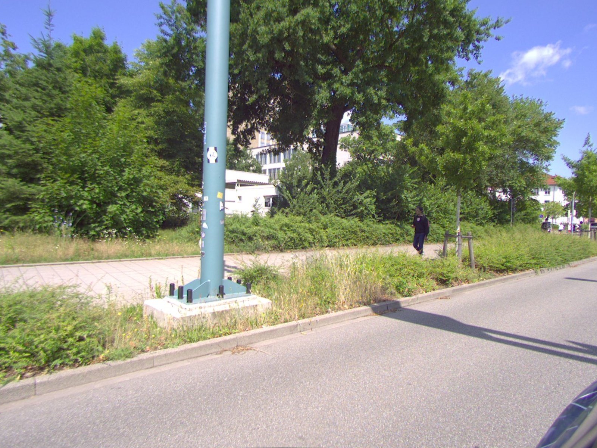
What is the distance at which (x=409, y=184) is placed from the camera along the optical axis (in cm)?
2083

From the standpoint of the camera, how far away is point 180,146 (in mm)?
20964

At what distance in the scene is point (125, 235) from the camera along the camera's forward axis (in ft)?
35.9

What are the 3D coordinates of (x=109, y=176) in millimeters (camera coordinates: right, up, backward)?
(-5668, 1365, -10872)

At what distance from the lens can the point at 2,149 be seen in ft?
41.1

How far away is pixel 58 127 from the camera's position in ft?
41.0

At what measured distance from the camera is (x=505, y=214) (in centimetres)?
2890

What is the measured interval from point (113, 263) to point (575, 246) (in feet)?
51.5

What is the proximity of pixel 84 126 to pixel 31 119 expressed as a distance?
1619mm

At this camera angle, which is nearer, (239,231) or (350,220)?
(239,231)

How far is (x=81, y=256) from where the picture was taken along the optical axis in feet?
30.4

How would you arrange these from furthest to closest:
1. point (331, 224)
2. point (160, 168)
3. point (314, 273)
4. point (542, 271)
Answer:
point (331, 224) → point (160, 168) → point (542, 271) → point (314, 273)

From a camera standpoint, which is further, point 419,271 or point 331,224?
point 331,224

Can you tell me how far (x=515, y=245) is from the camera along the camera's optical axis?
11.7 meters

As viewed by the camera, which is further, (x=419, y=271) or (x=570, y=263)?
(x=570, y=263)

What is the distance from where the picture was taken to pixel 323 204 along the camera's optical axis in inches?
643

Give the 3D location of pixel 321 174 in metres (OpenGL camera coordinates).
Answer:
(1.17, 2.41, -18.72)

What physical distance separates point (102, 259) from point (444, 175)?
30.2ft

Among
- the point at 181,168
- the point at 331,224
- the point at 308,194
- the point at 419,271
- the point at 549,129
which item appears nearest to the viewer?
the point at 419,271

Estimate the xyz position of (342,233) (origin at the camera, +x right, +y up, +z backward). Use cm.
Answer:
(178, -39, -1516)

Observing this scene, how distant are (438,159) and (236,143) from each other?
1584 centimetres

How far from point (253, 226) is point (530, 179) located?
29.0 metres

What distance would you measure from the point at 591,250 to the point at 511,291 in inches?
432
